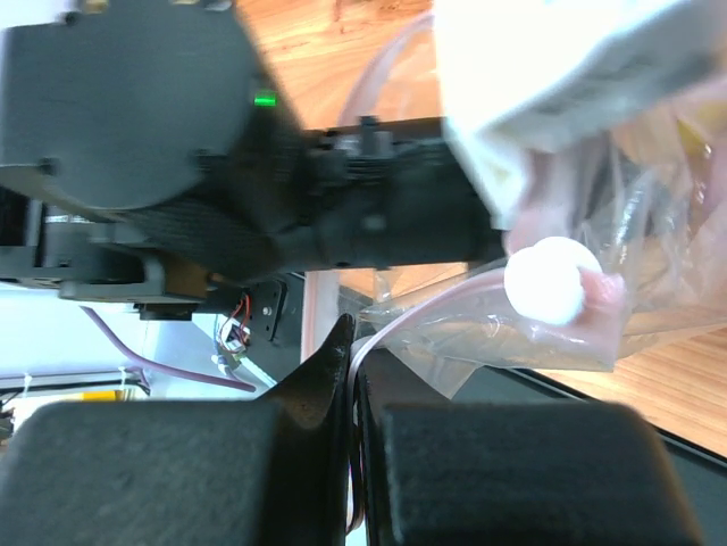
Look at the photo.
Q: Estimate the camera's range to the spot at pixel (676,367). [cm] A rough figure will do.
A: It's about 23 cm away.
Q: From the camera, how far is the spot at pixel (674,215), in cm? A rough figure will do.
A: 20 cm from the camera.
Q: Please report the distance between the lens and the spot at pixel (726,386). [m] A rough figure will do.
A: Approximately 0.22 m.
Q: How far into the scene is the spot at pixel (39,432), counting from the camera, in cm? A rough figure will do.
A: Somewhere near 3 cm.
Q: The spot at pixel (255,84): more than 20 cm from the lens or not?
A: no
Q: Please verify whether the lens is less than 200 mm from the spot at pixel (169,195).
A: yes
